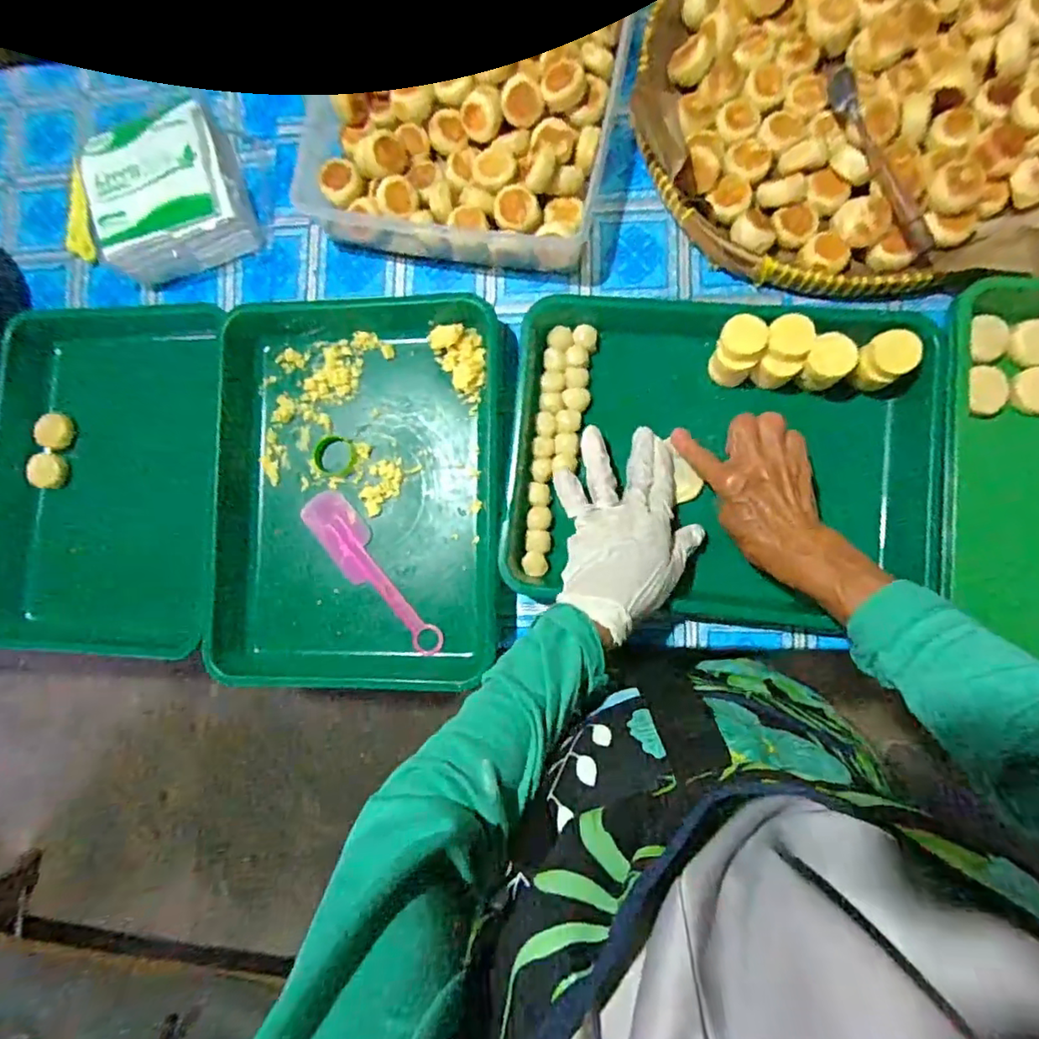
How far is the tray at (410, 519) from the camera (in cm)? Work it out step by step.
Edges: (364, 298), (364, 690)
True size ≈ 37.8 cm
Size in the image = 690 − 298 = 392 px
Focal length ≈ 570 px
Distance = focal length × true size ÷ size in the image = 570 × 37.8 ÷ 392 = 55.0 cm
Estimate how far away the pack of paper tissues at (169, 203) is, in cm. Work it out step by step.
Edges: (135, 120), (190, 276)
True size ≈ 17.6 cm
Size in the image = √((190 − 135)² + (276 − 120)²) = 165 px
Distance = focal length × true size ÷ size in the image = 570 × 17.6 ÷ 165 = 60.8 cm
